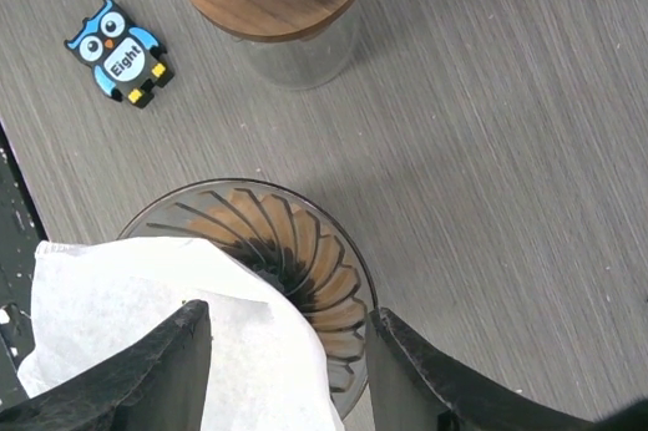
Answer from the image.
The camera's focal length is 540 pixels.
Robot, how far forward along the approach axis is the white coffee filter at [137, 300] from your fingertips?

1.1 cm along the approach axis.

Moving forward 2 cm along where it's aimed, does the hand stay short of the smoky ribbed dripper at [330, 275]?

yep

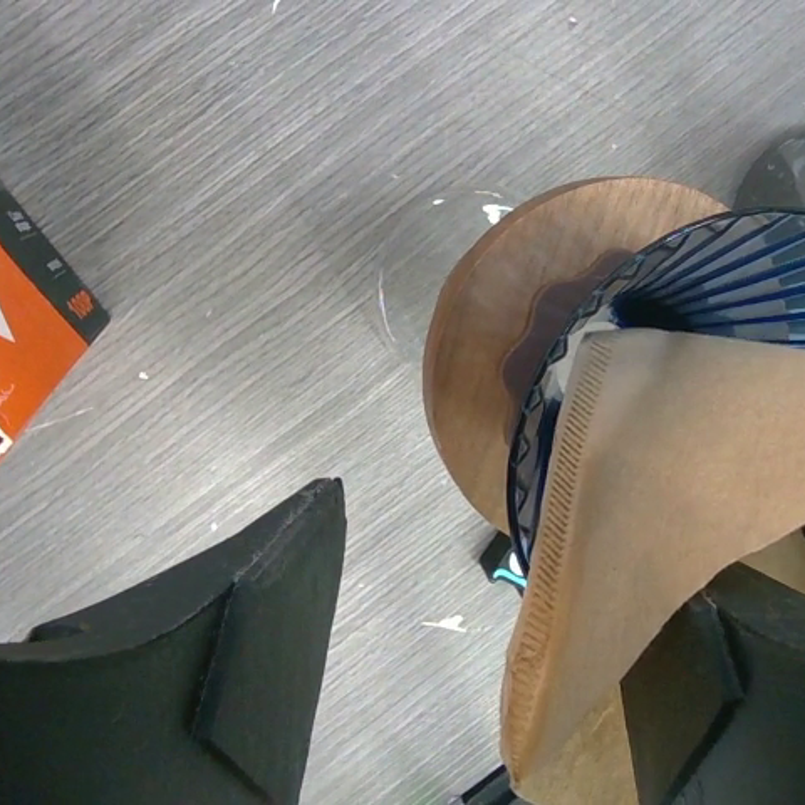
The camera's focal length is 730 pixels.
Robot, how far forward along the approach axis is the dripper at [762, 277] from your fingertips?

2.4 cm along the approach axis.

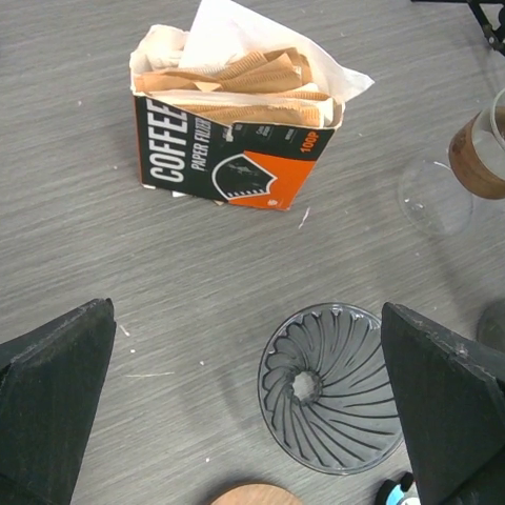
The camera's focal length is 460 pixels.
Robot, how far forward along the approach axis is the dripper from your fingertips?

6.6 cm along the approach axis.

